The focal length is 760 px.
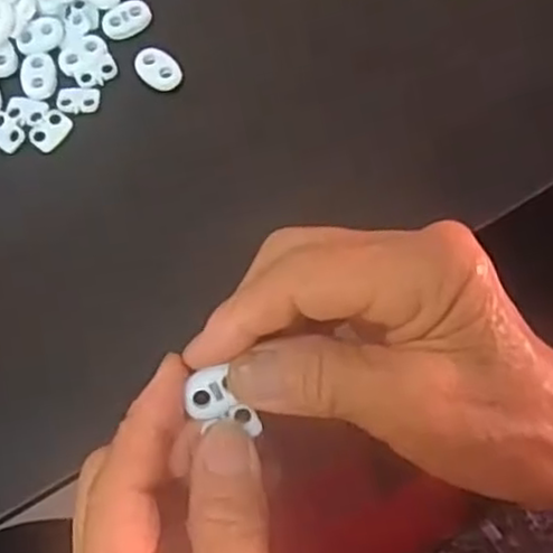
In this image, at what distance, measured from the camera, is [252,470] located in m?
0.23

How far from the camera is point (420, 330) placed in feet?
0.68

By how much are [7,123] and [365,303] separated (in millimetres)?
192

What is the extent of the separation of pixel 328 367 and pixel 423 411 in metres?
0.03

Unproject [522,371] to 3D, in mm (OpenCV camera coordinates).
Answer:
(64, 25, 204)

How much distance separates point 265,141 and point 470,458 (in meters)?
0.17

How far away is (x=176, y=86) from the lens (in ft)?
1.06

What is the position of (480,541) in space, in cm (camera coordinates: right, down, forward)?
(10.1, 13.1, 38.8)

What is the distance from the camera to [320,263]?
0.694ft

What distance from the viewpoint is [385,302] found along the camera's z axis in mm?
208

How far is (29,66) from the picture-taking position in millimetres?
324

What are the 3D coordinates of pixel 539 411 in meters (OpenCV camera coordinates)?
(0.069, 0.035, 0.206)

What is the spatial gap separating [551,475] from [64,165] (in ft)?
0.73

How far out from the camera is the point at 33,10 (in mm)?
324

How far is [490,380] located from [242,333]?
6.9cm

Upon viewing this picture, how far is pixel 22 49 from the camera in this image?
326 mm

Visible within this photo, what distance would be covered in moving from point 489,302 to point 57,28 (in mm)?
230

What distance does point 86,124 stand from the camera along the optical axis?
1.054 ft
